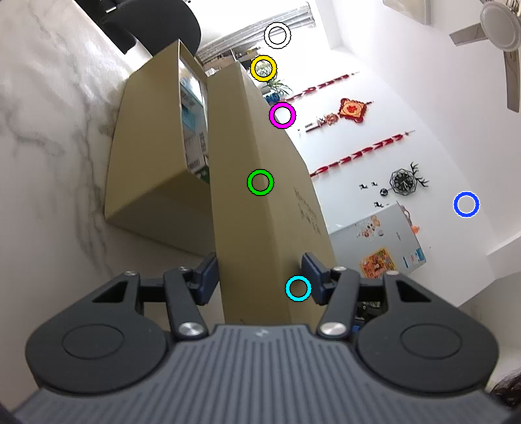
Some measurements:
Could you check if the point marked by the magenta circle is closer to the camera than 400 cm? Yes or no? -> Yes
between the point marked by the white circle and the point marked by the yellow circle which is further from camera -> The point marked by the white circle
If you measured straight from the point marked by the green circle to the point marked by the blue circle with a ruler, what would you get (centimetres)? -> 257 cm
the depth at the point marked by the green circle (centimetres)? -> 14 cm
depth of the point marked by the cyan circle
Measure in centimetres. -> 13 cm
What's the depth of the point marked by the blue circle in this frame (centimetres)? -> 176 cm
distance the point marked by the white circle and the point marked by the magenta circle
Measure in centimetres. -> 229 cm
